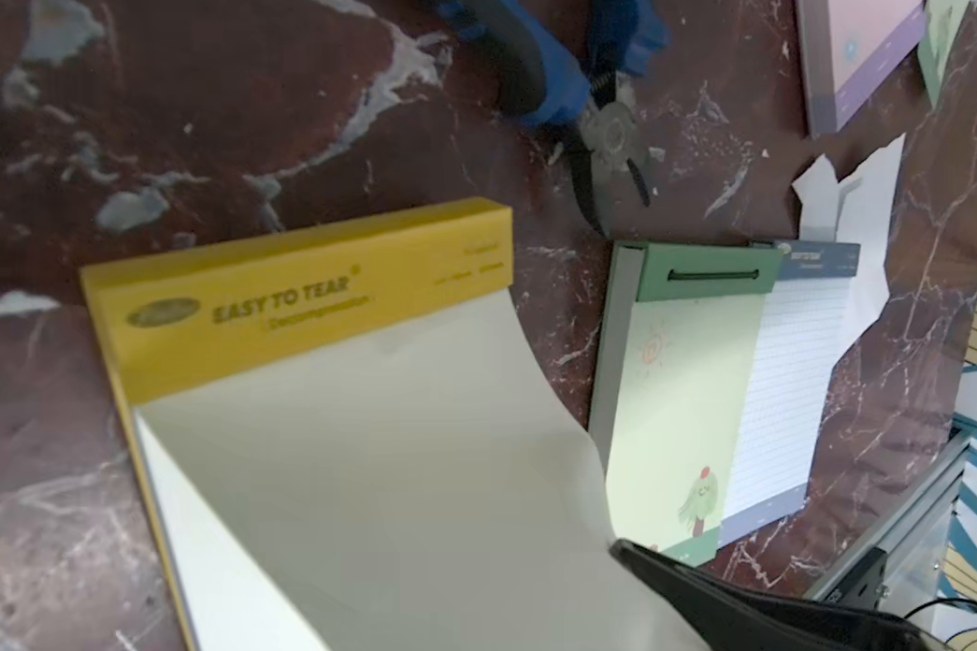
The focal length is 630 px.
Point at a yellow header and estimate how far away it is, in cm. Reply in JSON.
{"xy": [209, 311], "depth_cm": 12.0}
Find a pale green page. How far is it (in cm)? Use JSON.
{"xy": [690, 343], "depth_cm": 24.9}
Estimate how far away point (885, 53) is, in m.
0.297
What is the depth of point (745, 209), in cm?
27.9
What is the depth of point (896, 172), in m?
0.354
